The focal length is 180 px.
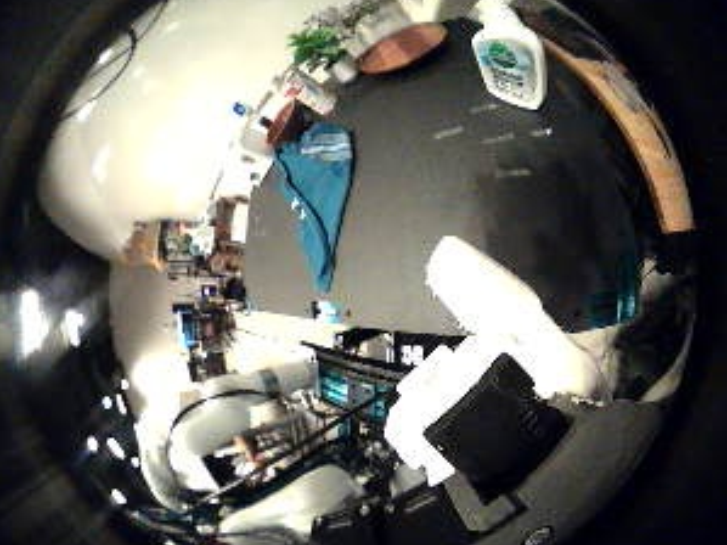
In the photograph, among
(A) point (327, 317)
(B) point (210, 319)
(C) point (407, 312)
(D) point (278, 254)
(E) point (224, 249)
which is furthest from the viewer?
(B) point (210, 319)

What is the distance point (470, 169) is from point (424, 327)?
0.815ft

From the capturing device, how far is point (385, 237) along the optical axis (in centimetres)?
31.6

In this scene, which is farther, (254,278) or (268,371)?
(254,278)

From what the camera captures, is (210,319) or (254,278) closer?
(254,278)

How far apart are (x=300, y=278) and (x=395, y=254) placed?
27.8 cm

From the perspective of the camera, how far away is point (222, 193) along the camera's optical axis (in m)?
1.230

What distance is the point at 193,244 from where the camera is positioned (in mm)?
1229

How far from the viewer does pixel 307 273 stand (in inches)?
17.66

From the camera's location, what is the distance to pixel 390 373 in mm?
379

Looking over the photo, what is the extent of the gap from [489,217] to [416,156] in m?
0.164

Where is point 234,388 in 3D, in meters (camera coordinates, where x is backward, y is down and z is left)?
(-0.334, 0.280, 0.310)

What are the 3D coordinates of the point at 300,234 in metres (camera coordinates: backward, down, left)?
(-0.462, -0.099, 0.166)

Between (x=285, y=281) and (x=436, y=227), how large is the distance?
435mm

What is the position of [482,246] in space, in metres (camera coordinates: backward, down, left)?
(-0.218, -0.034, -0.159)

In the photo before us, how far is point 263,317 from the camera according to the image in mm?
2371

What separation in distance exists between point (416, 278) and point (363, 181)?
226 mm

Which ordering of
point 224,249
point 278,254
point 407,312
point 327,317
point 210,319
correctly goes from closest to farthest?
point 407,312, point 327,317, point 278,254, point 224,249, point 210,319

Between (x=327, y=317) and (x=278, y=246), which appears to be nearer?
(x=327, y=317)

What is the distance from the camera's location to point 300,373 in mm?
488

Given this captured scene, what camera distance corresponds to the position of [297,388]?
0.470 m

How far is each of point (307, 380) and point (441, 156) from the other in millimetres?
639

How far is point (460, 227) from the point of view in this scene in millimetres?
237
